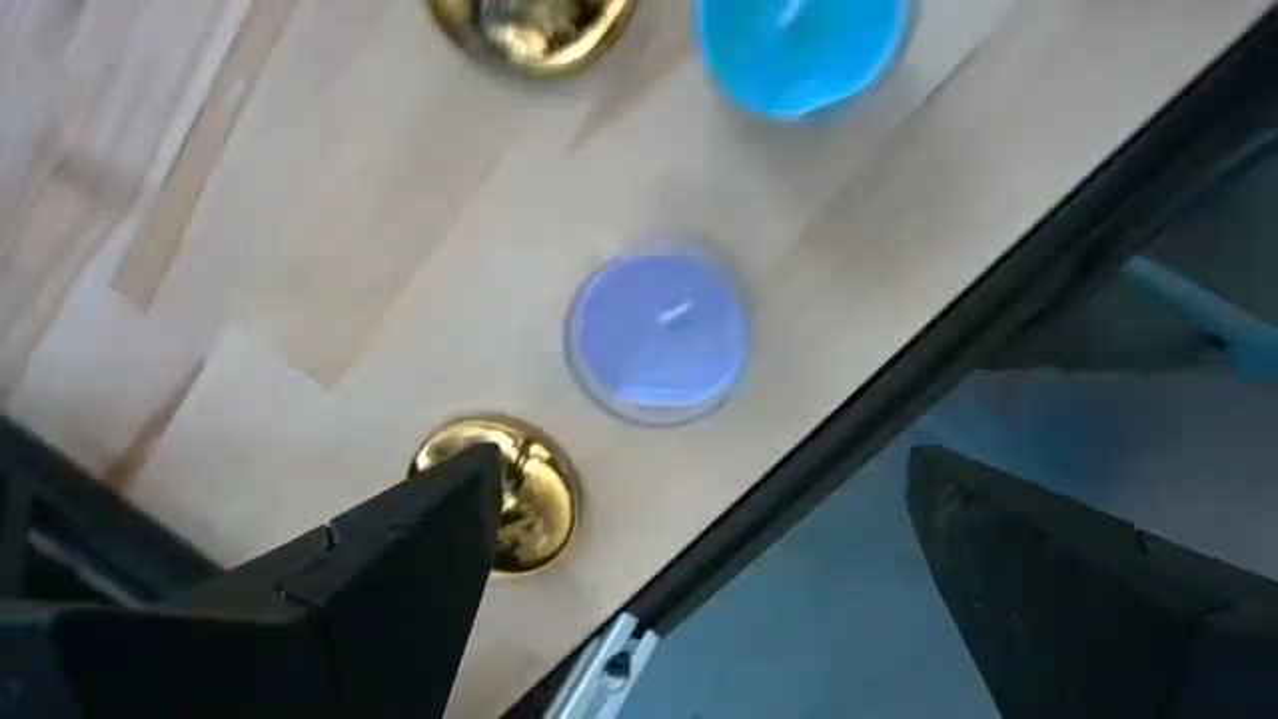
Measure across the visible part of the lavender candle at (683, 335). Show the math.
Real size ≈ 5.3 cm
Endpoints: (568, 345), (749, 330)
Size in the image = sqrt((749 - 568)^2 + (345 - 330)^2) = 182 px
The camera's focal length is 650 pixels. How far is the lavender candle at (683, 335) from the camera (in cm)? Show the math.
Depth = focal length * real size / size in the image = 650 * 5.3 / 182 = 18.9 cm
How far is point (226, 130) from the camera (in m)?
0.215
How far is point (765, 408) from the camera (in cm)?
22.5
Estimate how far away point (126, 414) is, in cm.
25.8
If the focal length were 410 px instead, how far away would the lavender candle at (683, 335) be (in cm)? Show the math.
Depth = focal length * real size / size in the image = 410 * 5.3 / 182 = 11.9 cm
